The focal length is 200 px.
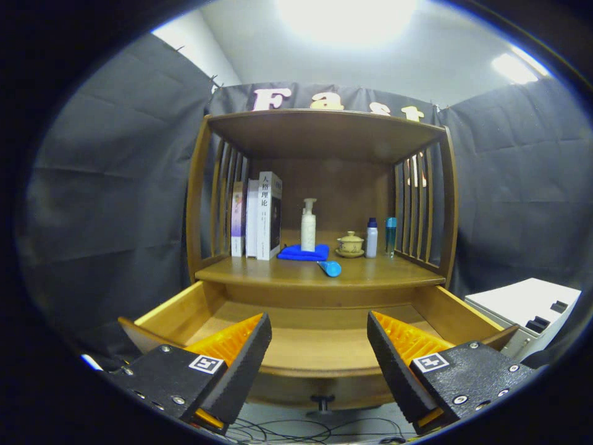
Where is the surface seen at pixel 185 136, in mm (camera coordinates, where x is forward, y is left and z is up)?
(966, 676, 584)

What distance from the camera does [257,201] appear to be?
0.543m

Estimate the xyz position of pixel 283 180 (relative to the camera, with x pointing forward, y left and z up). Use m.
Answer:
(0.701, 0.049, 0.171)

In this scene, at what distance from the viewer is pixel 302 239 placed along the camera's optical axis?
60.4 cm

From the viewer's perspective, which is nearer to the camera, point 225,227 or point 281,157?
point 225,227

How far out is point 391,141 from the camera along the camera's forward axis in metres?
0.446

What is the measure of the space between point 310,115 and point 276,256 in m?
0.432

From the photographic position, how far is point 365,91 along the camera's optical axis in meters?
1.110

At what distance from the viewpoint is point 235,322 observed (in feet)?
1.213

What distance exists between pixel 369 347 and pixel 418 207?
1.371ft

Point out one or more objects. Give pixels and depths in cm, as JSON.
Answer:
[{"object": "lidded cup", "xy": [350, 244], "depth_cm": 56.7}, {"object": "blue cloth", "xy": [299, 255], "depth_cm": 55.0}, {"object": "pump bottle", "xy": [308, 225], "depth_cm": 59.4}, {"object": "counter", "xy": [324, 272], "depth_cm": 42.9}]

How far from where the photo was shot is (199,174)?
1.230ft

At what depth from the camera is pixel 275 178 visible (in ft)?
1.893

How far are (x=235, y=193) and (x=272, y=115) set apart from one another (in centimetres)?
27.8

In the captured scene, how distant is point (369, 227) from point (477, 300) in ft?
1.437

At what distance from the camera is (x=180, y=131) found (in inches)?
36.75

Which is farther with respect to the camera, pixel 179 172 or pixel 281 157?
pixel 179 172

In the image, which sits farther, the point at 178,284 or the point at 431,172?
the point at 178,284
